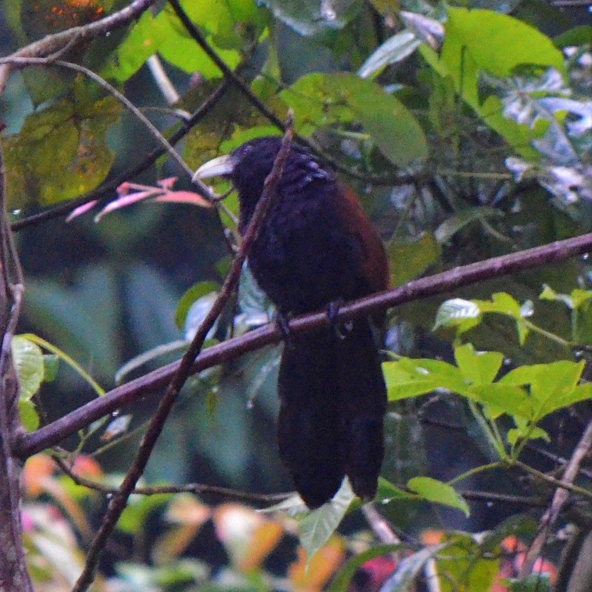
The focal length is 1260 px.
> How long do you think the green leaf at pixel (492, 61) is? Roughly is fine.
16 cm.
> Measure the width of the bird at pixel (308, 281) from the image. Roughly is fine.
Roughly 12 cm.
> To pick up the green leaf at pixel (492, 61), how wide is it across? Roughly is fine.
My estimate is 10 cm.
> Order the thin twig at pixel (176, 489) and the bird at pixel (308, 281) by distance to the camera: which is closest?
The thin twig is nearer the lens.
